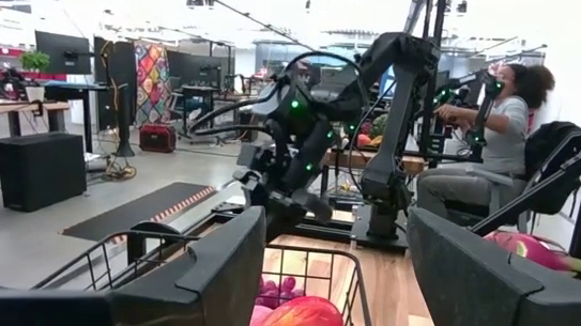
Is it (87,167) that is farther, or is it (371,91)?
(87,167)

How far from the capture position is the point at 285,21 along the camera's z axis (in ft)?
17.348

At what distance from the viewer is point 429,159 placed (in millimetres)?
1821

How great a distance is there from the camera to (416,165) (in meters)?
1.788

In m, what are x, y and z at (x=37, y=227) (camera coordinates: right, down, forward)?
(-1.847, 0.472, 2.634)

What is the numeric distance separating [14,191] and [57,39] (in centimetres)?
166.3

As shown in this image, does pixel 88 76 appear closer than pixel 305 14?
Yes

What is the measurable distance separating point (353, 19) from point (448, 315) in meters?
5.563

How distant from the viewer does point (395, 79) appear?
22.61 inches

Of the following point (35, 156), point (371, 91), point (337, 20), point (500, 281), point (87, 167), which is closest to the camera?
point (500, 281)

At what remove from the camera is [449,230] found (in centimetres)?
8.4

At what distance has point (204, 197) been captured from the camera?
336.5cm

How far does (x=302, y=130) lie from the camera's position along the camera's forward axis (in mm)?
465

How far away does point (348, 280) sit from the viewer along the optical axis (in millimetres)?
568

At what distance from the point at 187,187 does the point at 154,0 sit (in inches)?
132.50

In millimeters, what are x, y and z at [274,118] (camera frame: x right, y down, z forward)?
(-20, -59, 461)

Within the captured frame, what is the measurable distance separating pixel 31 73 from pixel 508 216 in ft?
14.135

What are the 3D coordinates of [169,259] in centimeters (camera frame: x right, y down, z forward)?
(-20.5, 16.4, 60.3)

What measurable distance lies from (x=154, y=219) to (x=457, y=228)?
2.999 meters

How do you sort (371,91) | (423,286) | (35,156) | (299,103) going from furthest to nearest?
(35,156), (371,91), (299,103), (423,286)

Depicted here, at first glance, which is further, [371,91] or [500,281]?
[371,91]

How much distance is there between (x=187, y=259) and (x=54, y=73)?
4358mm

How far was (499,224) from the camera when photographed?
2.047ft
